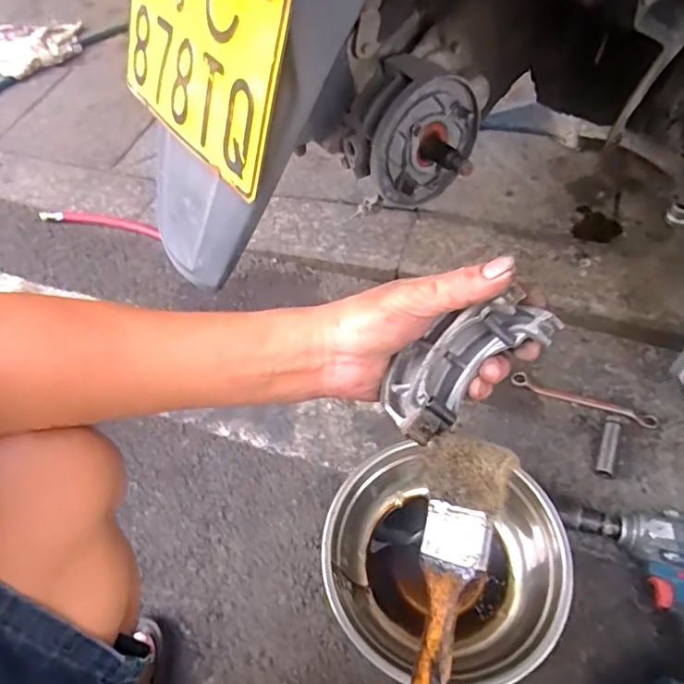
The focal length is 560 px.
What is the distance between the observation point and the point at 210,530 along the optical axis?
26.91 inches

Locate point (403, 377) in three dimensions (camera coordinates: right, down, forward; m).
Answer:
(0.039, 0.022, 0.350)

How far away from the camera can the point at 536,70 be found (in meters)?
0.693

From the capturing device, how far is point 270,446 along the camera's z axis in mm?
741

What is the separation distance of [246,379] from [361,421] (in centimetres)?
43.2

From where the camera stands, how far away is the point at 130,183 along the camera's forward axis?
104.2 centimetres

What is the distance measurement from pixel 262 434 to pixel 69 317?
0.456 m

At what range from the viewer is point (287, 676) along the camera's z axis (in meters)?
0.600

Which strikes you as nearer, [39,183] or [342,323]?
[342,323]

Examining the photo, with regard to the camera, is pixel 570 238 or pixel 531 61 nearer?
pixel 531 61

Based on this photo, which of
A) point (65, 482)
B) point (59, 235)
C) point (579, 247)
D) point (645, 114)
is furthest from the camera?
point (59, 235)

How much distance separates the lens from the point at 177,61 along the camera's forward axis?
1.331ft

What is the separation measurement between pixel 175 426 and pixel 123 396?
1.503 feet

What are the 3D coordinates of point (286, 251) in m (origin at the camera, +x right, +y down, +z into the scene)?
(-0.088, -0.142, 0.880)

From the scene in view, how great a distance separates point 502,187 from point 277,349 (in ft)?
2.204

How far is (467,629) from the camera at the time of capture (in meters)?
0.606

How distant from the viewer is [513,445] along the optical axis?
0.704 meters

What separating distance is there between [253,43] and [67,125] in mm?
963

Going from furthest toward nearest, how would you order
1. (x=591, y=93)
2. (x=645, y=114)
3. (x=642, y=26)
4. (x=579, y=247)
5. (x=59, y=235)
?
(x=59, y=235), (x=579, y=247), (x=591, y=93), (x=645, y=114), (x=642, y=26)

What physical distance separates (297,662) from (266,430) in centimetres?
27.8

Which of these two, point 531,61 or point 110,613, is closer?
point 110,613

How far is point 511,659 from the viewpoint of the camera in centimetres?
53.8

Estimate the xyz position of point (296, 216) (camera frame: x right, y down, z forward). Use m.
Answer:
(-0.075, -0.206, 0.914)
